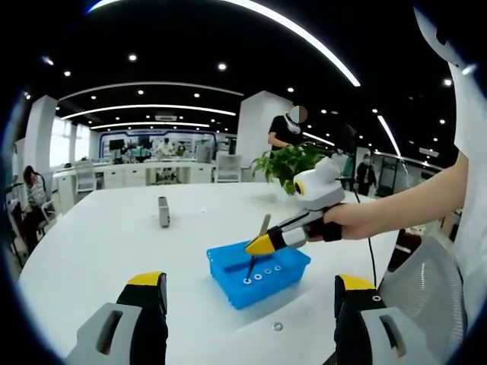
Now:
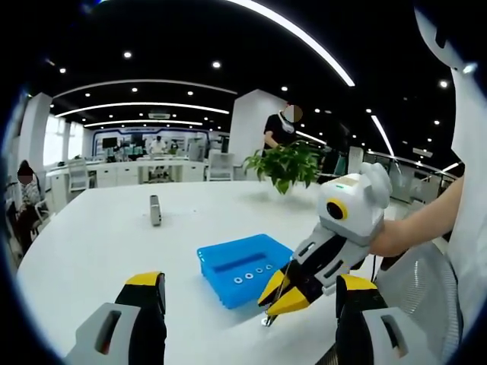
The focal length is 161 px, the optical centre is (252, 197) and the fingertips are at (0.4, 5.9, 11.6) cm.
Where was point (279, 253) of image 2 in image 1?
[288, 255]
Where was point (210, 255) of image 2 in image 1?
[219, 255]
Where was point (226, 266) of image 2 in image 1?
[235, 267]
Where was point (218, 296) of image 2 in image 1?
[227, 296]
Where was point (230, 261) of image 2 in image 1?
[239, 262]
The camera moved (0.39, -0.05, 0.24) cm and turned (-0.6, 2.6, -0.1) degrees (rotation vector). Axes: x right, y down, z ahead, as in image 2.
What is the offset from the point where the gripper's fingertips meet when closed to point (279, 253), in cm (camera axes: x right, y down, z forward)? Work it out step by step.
Match in image 1: (288, 255)
Lens distortion: small
With the camera's turn undone = (288, 255) rotated by (0.6, -2.6, 0.1) degrees = (280, 253)
Disparity in x = 280 − 279 = 1 px, too small to triangulate
Depth ≈ 32.7 cm
Right of the camera ≈ 5.8 cm
Down from the camera ≈ 12.0 cm
From the fingertips = (right, down, depth) − fingertips = (5.8, 12.0, 32.7) − (0.4, 5.9, 11.6) = (5.4, 6.1, 21.1) cm
If I closed now, would that point be between the fingertips? no
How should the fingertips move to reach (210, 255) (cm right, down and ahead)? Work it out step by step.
Match in image 1: (219, 255)
Lens distortion: small
With the camera's turn undone = (219, 255) rotated by (0.6, -2.6, 0.1) degrees = (211, 254)
Disparity in x = 211 − 210 = 1 px, too small to triangulate
Depth ≈ 28.5 cm
Right of the camera ≈ -8.0 cm
Down from the camera ≈ 10.9 cm
From the fingertips = (right, down, depth) − fingertips = (-8.0, 10.9, 28.5) − (0.4, 5.9, 11.6) = (-8.4, 5.0, 16.9) cm
If I closed now, would that point be between the fingertips? no
